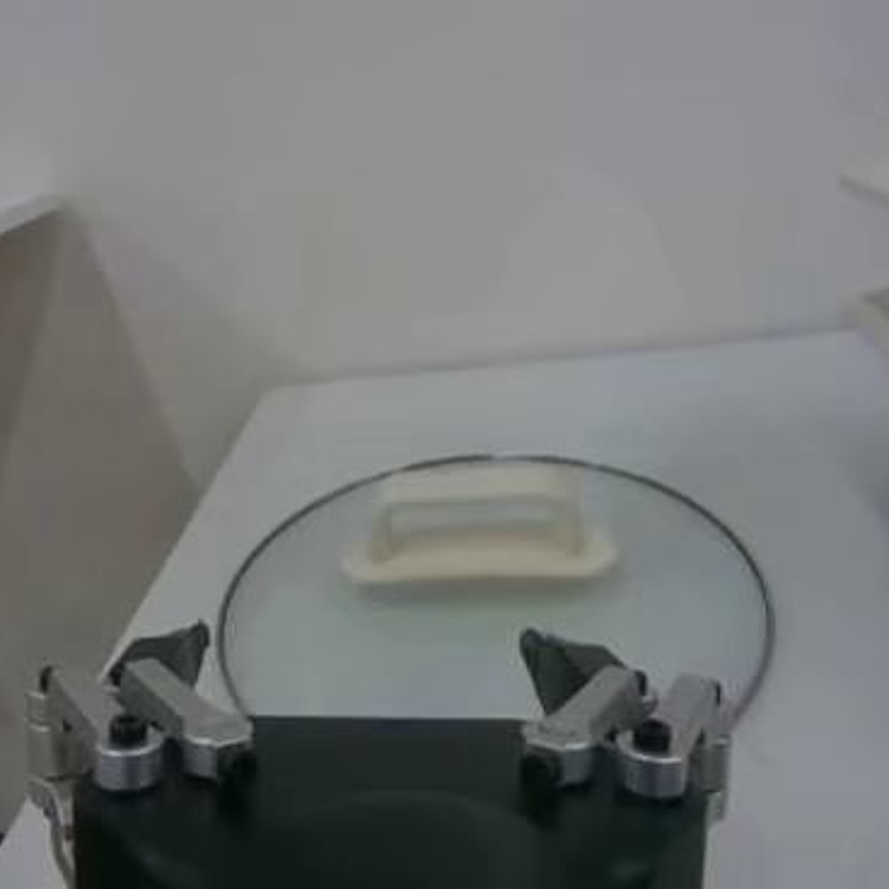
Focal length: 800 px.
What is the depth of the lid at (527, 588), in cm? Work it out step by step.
True size ≈ 28.6 cm
Edge pixels: (233, 588), (764, 588)
Size in the image = 764 - 233 = 531 px
Depth = focal length × true size / size in the image = 800 × 28.6 / 531 = 43.1 cm
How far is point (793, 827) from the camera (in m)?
0.29
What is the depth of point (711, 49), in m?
0.57
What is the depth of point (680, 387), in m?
0.60
